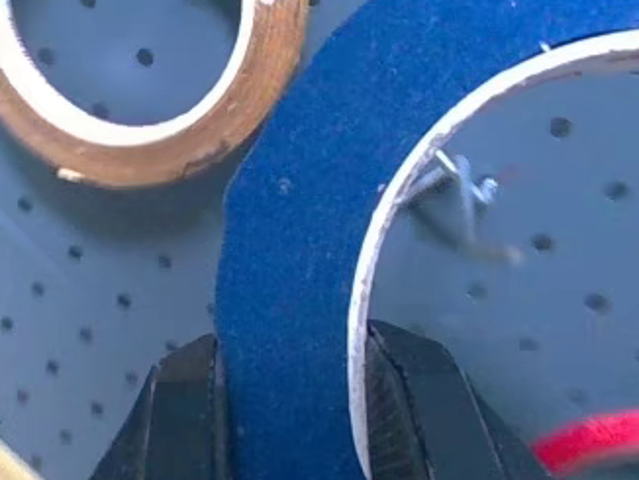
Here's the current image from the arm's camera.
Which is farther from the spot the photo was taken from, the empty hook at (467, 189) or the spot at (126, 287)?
The spot at (126, 287).

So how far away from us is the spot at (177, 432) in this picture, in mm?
Approx. 73 millimeters.

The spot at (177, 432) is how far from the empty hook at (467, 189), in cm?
Approx. 15.3 centimeters.

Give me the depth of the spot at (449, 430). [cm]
Approx. 7.4 centimeters.

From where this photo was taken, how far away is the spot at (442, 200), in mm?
Approx. 215 millimeters.

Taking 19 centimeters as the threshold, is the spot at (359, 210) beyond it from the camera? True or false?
False.

